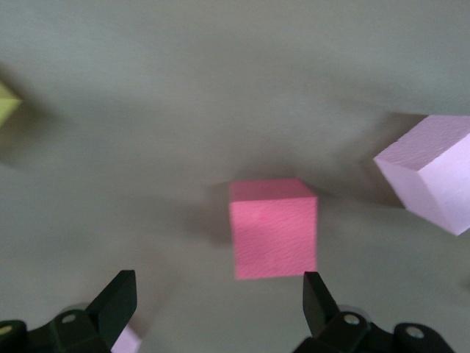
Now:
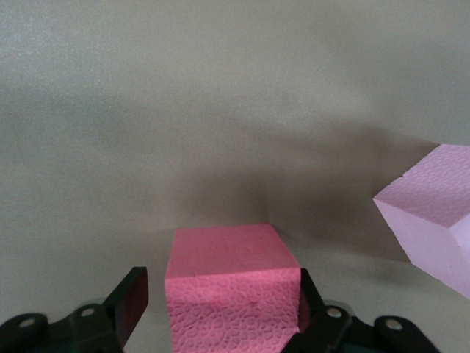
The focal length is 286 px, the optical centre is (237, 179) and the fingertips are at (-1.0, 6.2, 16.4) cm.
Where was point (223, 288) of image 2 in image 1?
[266, 209]
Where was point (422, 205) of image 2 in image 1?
[405, 159]
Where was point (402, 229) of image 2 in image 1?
[394, 179]
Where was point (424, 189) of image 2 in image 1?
[409, 148]
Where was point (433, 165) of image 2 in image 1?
[419, 131]
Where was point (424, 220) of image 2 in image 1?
[404, 169]
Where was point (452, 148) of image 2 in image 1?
[435, 118]
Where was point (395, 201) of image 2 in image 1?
[388, 159]
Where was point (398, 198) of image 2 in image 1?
[390, 156]
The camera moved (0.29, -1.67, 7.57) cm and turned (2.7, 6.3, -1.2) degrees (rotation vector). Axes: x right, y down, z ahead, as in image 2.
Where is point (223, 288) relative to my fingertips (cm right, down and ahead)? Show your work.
Same point in image 1: (266, 209)
Lens distortion: small
With the camera's turn undone = (266, 209) rotated by (-2.7, -6.3, 1.2) degrees = (234, 223)
Parallax in y = 223 − 288 = -65 px
Pixels from centre = 223 − 179 = 44 px
Depth = (focal length × move down − pixels from centre × move ahead) ÷ parallax = (286 × (-1.67) − 44 × 7.57) ÷ (-65) = (-477.62 − 333.08) ÷ (-65) = -810.7 ÷ (-65) = 12.5 cm
Right of the camera = (x − centre x) × depth ÷ focal length = (223 − 237) × 12.5 ÷ 286 = -0.6 cm
Down from the camera = (y − centre y) × depth ÷ focal length = (288 − 179) × 12.5 ÷ 286 = 4.8 cm
From the fingertips = (right, down, depth) − fingertips = (-0.6, 4.8, 12.5) − (-1.0, 6.2, 16.4) = (0.4, -1.4, -3.9) cm
Is that point where the fingertips would close? maybe
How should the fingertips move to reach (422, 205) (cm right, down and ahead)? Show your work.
Same point in image 1: (405, 159)
Lens distortion: small
With the camera's turn undone = (405, 159) rotated by (-2.7, -6.3, 1.2) degrees = (365, 176)
Parallax in x = 365 − 422 = -57 px
Pixels from centre = 365 − 237 = 128 px
Depth = (focal length × move right − pixels from centre × move ahead) ÷ parallax = (286 × 0.29 − 128 × 7.57) ÷ (-57) = (82.94 − 968.96) ÷ (-57) = -886.02 ÷ (-57) = 15.5 cm
Right of the camera ≈ 10.2 cm
Down from the camera ≈ 1.4 cm
From the fingertips = (right, down, depth) − fingertips = (10.2, 1.4, 15.5) − (-1.0, 6.2, 16.4) = (11.2, -4.8, -0.9) cm
Is that point where the fingertips would close? no
